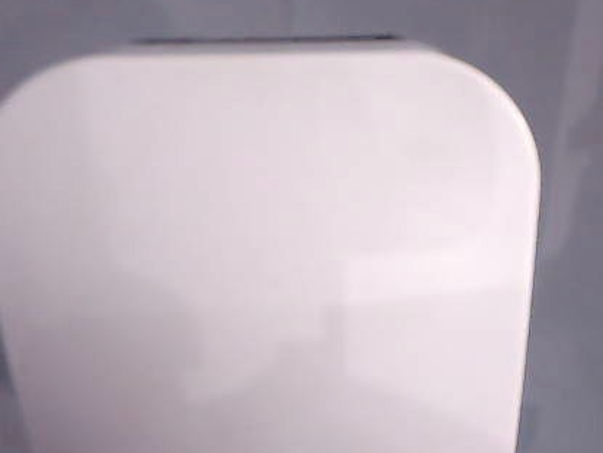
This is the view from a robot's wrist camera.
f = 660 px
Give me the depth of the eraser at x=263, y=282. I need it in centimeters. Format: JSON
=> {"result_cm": 7.7}
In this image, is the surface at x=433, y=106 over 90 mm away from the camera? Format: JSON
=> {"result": false}
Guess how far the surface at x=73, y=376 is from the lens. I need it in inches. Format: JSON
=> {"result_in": 3.2}
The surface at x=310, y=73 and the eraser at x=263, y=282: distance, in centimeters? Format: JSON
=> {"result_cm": 2.4}
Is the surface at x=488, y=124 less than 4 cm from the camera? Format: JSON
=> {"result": false}
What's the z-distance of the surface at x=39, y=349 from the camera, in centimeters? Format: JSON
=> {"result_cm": 7.9}
